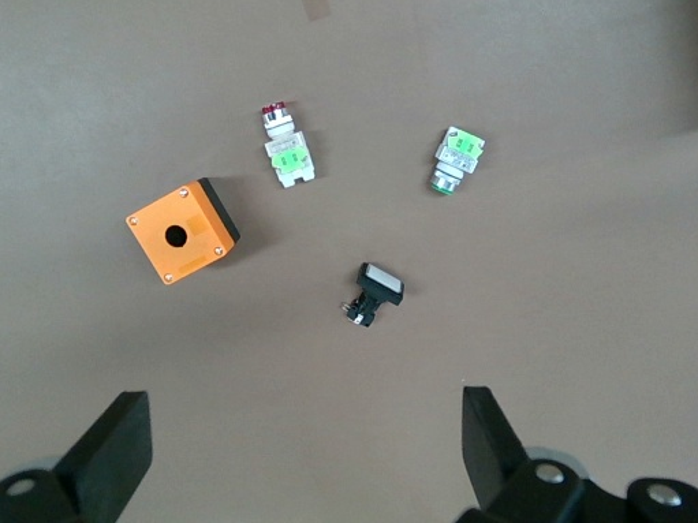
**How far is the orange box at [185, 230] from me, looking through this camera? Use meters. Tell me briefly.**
Along the camera's viewing axis, the orange box at [185, 230] is 0.505 m out.

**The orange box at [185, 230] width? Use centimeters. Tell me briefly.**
The breadth of the orange box at [185, 230] is about 8.9 cm.

